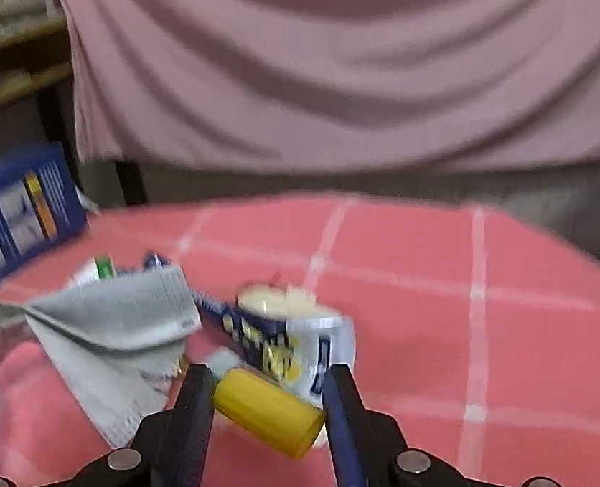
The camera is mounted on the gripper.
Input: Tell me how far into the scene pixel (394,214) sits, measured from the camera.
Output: The depth is 13.1 in.
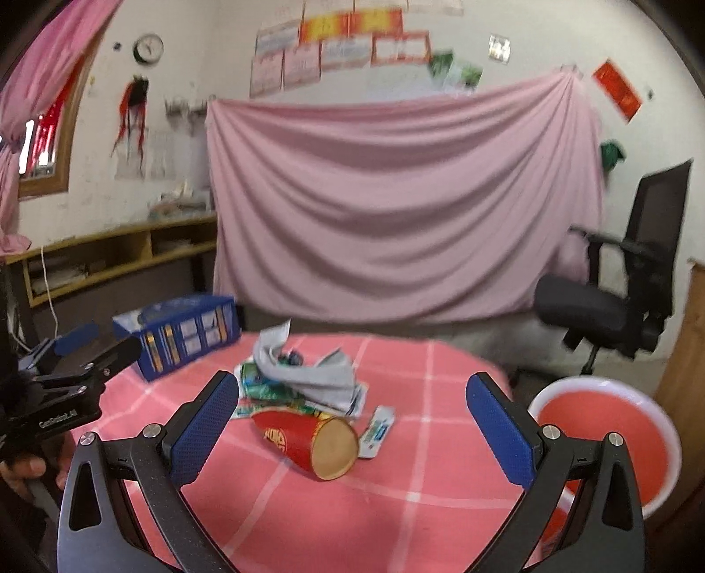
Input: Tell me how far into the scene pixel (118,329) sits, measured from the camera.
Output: The depth is 11.6 in.
